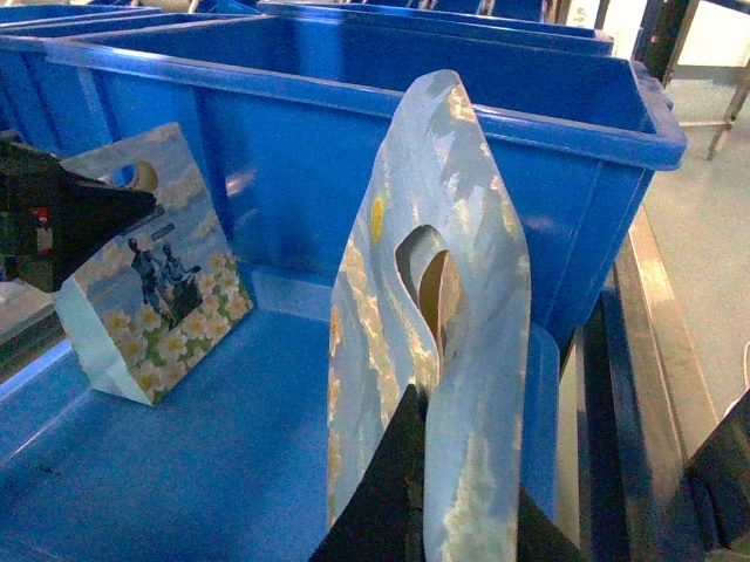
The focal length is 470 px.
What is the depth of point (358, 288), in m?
0.151
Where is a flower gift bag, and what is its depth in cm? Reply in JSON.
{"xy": [157, 297], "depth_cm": 30.5}
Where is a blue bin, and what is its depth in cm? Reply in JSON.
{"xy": [285, 120], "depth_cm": 33.3}
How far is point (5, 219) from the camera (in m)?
0.201
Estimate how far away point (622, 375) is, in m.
0.317
